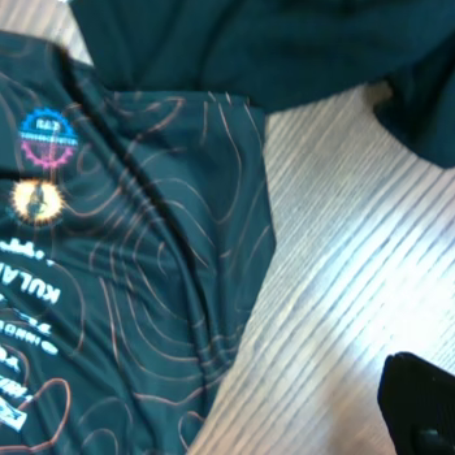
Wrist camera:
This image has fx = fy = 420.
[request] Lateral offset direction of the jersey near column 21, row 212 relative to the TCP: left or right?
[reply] left
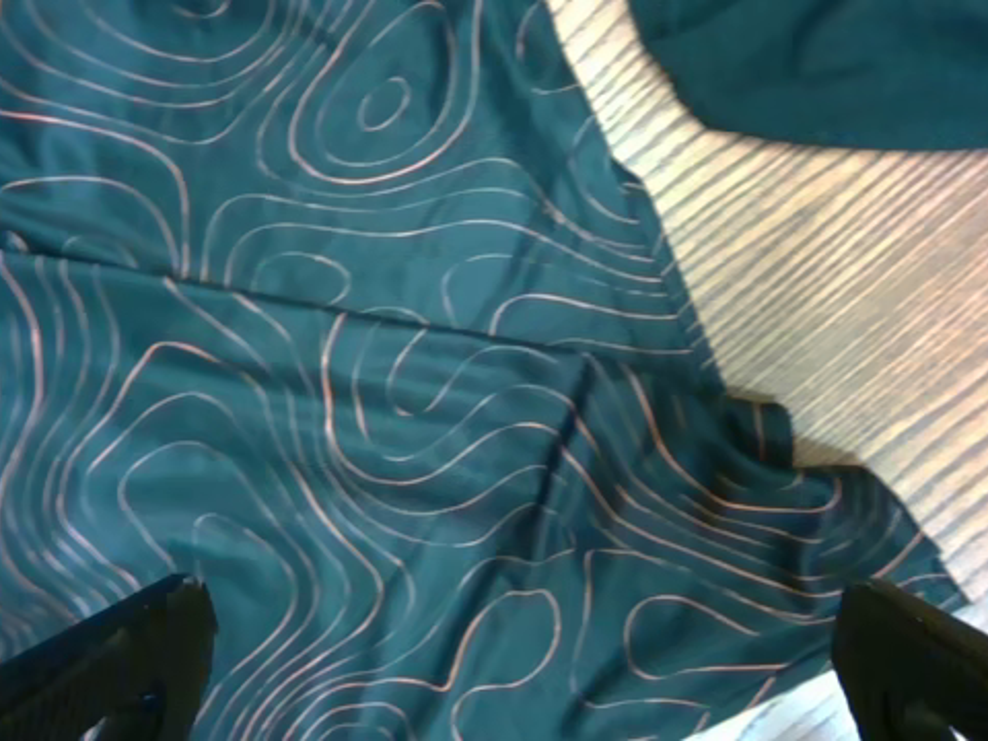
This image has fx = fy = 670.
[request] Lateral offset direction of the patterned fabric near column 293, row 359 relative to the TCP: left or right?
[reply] left
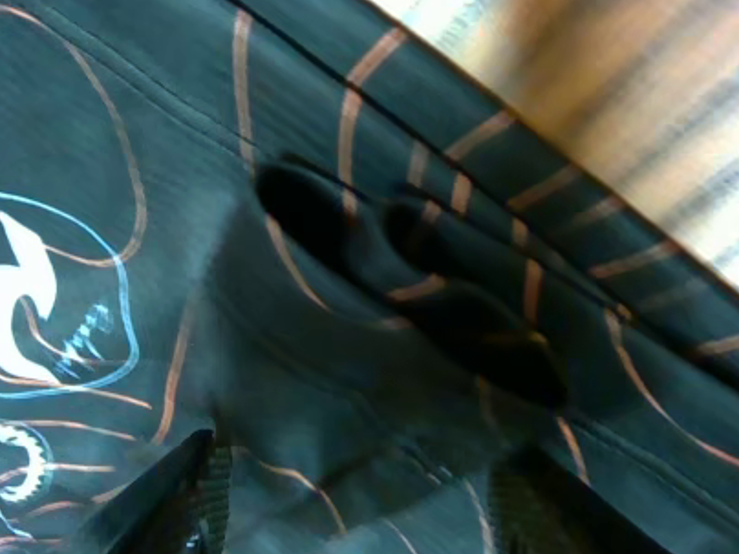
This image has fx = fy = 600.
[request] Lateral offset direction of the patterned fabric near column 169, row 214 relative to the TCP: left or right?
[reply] left
